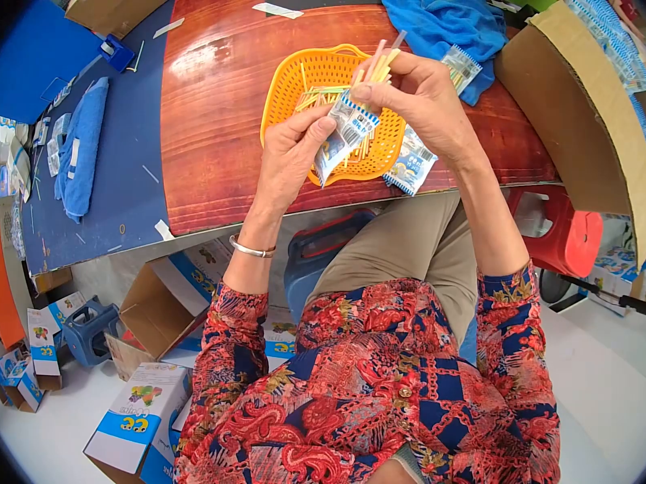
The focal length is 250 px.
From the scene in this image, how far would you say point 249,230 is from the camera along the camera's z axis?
0.282 meters

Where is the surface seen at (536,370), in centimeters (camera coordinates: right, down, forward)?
(21.8, 13.3, 15.9)

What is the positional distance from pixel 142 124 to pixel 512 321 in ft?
2.347

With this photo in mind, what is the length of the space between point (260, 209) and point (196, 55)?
398 mm

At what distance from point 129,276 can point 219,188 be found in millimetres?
1257

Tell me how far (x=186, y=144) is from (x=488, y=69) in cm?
58.2

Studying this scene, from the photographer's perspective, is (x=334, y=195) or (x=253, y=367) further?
(x=334, y=195)

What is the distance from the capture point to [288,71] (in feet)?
1.021

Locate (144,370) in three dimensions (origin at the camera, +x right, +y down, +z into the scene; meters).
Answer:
(-0.643, 0.457, 0.633)

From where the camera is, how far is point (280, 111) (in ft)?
1.101

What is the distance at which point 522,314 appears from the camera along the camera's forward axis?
0.217 metres

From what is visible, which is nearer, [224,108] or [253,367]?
[253,367]

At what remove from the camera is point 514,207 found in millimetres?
816

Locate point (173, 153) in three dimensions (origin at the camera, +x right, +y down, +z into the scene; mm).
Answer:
(-289, -170, 397)

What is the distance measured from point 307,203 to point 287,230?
0.680 meters

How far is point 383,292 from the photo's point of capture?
41.1cm

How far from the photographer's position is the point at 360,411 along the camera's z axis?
0.593 feet

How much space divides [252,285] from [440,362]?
247mm

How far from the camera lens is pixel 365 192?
397 millimetres

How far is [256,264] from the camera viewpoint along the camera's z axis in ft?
0.993
